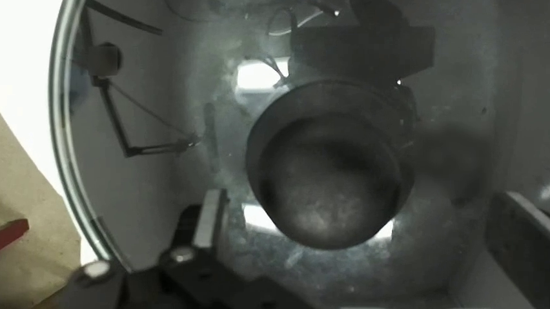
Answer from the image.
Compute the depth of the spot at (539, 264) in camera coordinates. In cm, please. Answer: 13.2 cm
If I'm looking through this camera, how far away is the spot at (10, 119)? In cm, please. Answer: 34.1 cm
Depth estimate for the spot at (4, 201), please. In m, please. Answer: 1.279 m
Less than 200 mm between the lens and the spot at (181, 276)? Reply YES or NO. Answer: YES
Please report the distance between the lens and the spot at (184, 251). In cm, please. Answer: 11.6 cm
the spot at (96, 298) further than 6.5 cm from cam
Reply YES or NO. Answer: YES
